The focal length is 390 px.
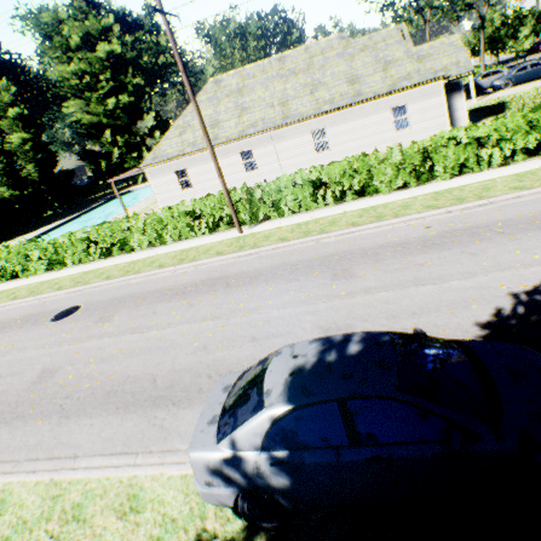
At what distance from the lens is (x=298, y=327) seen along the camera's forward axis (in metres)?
9.14

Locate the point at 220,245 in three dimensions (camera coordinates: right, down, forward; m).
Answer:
(-2.07, -1.12, 16.28)

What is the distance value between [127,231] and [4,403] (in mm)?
10244

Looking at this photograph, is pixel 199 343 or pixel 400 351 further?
pixel 199 343

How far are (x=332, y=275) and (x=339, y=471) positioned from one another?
6803 mm

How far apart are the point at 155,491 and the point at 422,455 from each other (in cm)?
410

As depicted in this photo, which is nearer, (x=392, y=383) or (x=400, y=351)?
(x=392, y=383)

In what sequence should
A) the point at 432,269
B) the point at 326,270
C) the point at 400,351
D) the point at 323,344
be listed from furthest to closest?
the point at 326,270
the point at 432,269
the point at 323,344
the point at 400,351

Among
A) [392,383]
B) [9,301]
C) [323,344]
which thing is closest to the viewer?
[392,383]

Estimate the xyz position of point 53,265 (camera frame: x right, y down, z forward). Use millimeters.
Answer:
(-11378, -330, 20691)

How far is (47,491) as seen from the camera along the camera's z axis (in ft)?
22.8

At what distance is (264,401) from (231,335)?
4871 millimetres

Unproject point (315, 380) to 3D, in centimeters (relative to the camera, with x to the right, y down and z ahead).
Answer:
(55, 132, 486)

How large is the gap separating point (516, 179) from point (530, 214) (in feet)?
9.81

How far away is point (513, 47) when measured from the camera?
3764cm

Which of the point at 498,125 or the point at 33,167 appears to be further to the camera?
the point at 33,167

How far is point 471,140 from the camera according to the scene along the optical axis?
46.2ft

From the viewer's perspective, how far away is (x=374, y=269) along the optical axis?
1047cm

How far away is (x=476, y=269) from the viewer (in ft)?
29.4

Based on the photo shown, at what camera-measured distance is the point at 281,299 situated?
10595 mm

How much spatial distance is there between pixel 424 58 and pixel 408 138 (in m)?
4.87

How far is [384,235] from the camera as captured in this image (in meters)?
12.3

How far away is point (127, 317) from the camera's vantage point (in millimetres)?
12726
